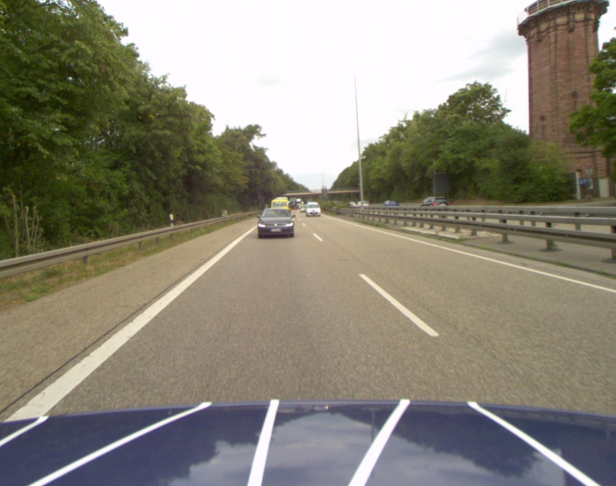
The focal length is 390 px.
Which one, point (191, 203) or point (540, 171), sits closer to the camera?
point (191, 203)

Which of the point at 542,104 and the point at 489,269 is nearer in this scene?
the point at 489,269

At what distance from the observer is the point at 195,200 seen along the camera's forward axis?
33081 millimetres

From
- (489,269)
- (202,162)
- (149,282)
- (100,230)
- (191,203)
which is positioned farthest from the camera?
(191,203)

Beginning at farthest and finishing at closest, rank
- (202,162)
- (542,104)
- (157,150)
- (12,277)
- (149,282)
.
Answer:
1. (542,104)
2. (202,162)
3. (157,150)
4. (149,282)
5. (12,277)

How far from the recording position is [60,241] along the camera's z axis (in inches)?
555

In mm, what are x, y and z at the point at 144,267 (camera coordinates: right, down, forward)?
(-4797, 701, 10867)

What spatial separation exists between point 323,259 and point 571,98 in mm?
47100

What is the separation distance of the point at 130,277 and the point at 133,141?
44.5 feet

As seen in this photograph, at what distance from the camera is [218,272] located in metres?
9.87

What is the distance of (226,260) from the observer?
11858 mm

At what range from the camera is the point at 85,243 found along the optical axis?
1583cm

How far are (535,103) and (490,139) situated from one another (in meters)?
7.01

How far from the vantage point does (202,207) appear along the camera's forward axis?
35956mm

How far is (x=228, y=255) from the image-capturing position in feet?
42.8

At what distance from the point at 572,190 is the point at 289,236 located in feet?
109

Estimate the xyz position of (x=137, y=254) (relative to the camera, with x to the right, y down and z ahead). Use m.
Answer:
(-6.17, 0.40, 13.39)

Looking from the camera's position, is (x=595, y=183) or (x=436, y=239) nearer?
(x=436, y=239)

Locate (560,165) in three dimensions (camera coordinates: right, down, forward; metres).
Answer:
(26.11, -8.23, 42.24)

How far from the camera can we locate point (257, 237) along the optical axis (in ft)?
64.5

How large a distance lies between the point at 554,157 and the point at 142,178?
3805 centimetres

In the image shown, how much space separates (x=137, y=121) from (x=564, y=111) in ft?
152

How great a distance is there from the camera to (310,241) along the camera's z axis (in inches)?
687
